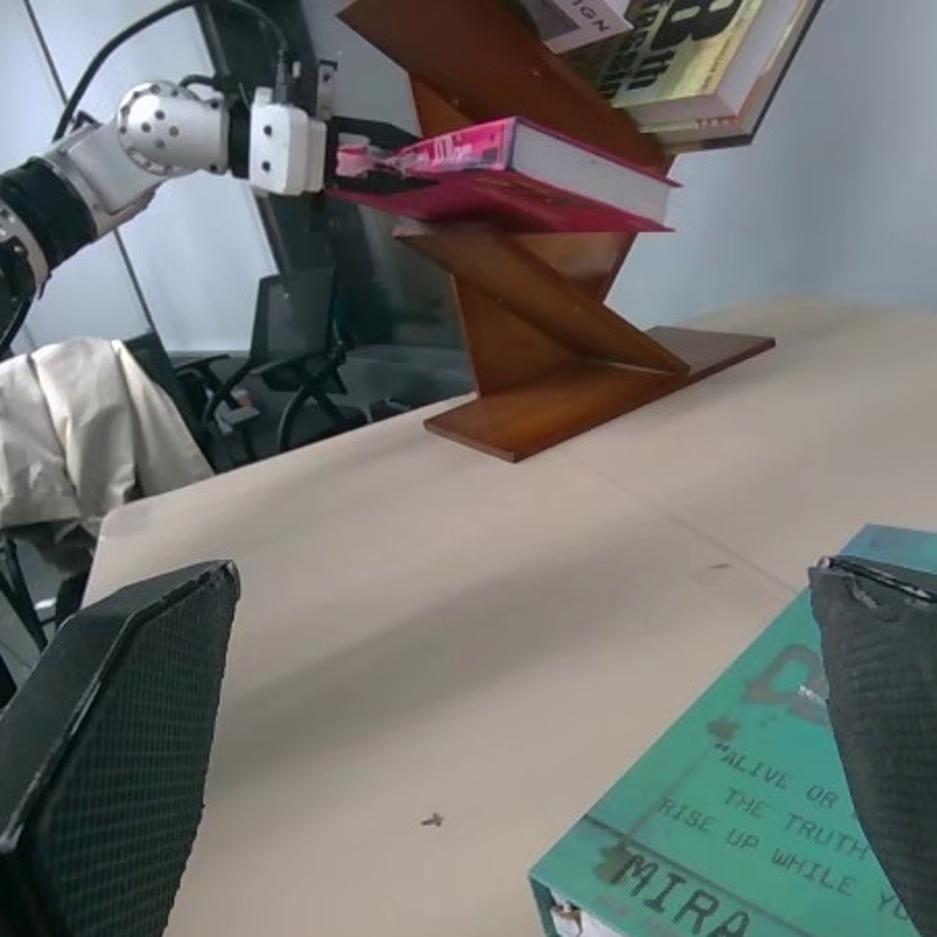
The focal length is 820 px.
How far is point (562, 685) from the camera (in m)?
0.368
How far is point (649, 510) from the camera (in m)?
0.497
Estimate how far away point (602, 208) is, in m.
0.541
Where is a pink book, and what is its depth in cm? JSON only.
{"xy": [506, 175], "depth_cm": 49.4}
